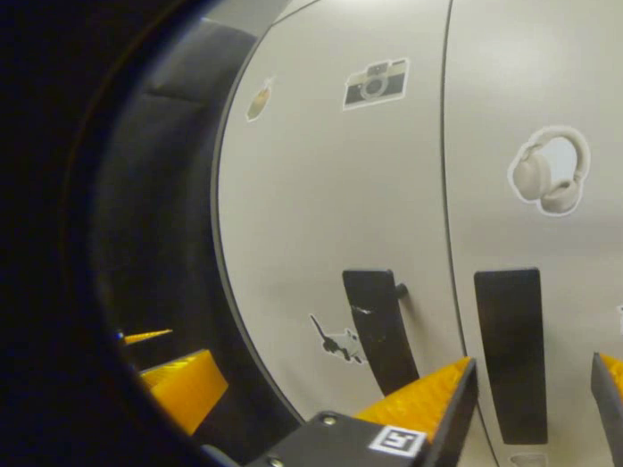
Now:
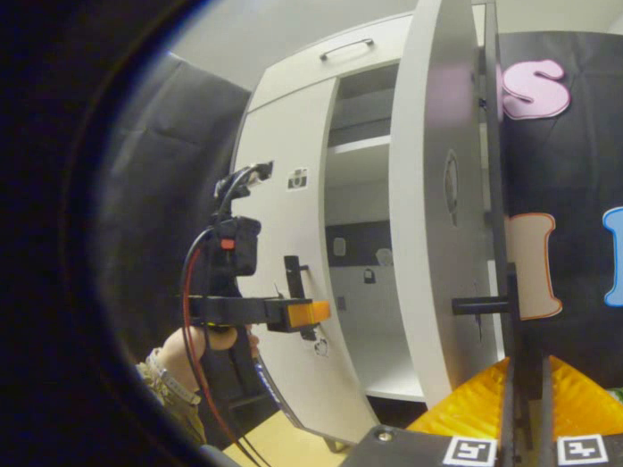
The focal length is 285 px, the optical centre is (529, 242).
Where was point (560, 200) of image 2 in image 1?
out of view
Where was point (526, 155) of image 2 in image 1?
out of view
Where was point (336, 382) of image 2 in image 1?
hidden
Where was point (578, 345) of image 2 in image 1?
out of view
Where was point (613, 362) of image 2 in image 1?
out of view
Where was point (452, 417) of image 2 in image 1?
on the gripper
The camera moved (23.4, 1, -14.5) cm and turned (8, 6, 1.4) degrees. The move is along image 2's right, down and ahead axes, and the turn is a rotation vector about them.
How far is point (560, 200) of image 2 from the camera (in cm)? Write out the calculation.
In image 1: out of view, so can't triangulate
Depth by eye: about 70.7 cm
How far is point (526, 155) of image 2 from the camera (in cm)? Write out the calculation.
In image 1: out of view, so can't triangulate
Depth by eye: about 68.5 cm
